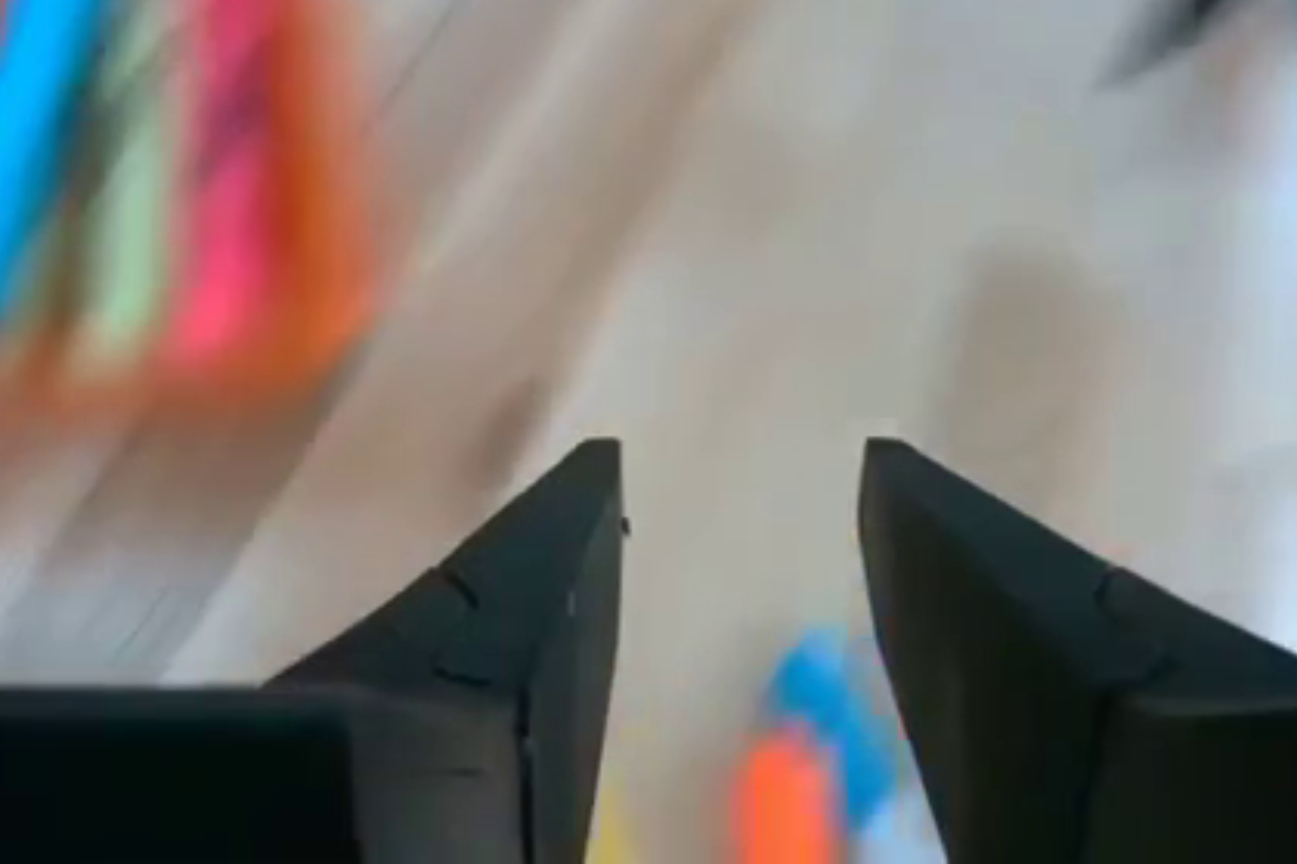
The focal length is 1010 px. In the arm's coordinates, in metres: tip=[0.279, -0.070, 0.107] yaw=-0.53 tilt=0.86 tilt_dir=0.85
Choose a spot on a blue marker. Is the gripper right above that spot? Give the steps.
Blue marker: pixel (7, 171)
Going straight down, the gripper lands at: (580, 666)
Offset right in the picture ~ -0.121 m
Offset up in the picture ~ 0.080 m
Picture right, in the arm's axes = (cos(yaw), sin(yaw)) = (cos(-0.53), sin(-0.53)) = (0.863, -0.506)
Picture up, in the arm's axes = (-sin(yaw), cos(yaw)) = (0.506, 0.863)
Move = offset right * picture right + offset up * picture up = -0.121 * (0.863, -0.506) + 0.080 * (0.506, 0.863) = (-0.064, 0.130) m
New position = tip + move = (0.279, -0.070) + (-0.064, 0.130) = (0.215, 0.060) m
Length of the move = sqrt((-0.064)**2 + 0.130**2) = 0.145 m
Lined up (within 0.02 m)? 0.145 >= 0.02, so no
